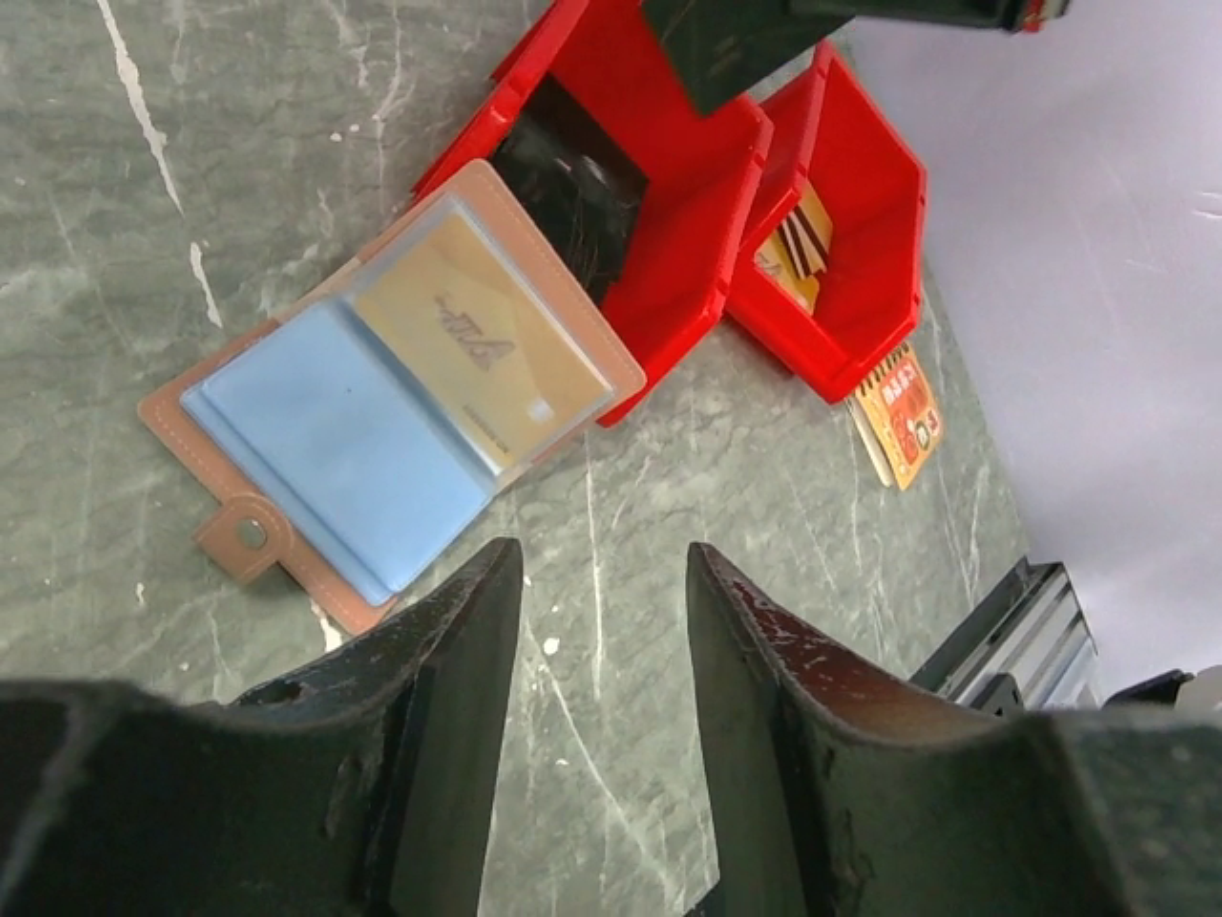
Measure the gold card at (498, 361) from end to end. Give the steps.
Real size ≈ 8.9 cm
Edge pixels: (403, 253), (563, 435)
Apparent size = sqrt((563 - 403)^2 + (435 - 253)^2) = 242 px
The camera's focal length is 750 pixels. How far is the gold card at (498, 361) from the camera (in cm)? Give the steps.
Depth = focal length * real size / apparent size = 750 * 8.9 / 242 = 27.6 cm
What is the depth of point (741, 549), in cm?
40.5
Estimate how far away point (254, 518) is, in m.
0.209
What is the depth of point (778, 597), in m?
0.416
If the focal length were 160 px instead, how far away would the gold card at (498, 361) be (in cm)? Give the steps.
Depth = focal length * real size / apparent size = 160 * 8.9 / 242 = 5.9 cm
